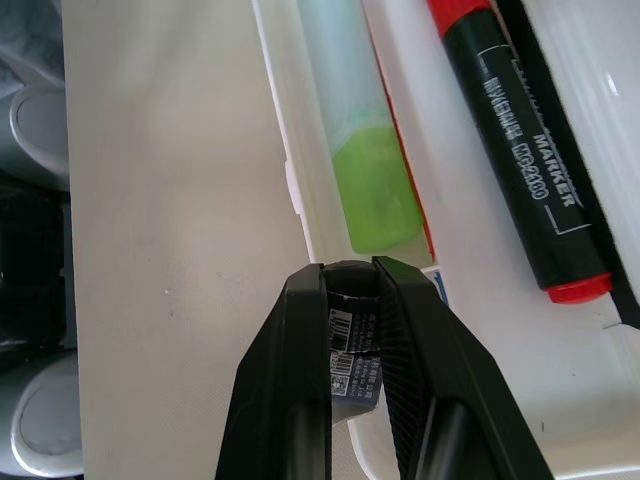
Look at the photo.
sensor-to-green marker seen at (360, 170) distance = 5.6 in.
real distance the spot at pixel (591, 339) to the green marker seen at (360, 170) = 3.7 in.
closest to lens, the spot at pixel (591, 339) or the spot at pixel (75, 173) = The spot at pixel (591, 339).
distance the spot at pixel (146, 447) to the spot at pixel (56, 171) = 10.8 in.
the spot at pixel (56, 171) depth estimate = 13.1 in.
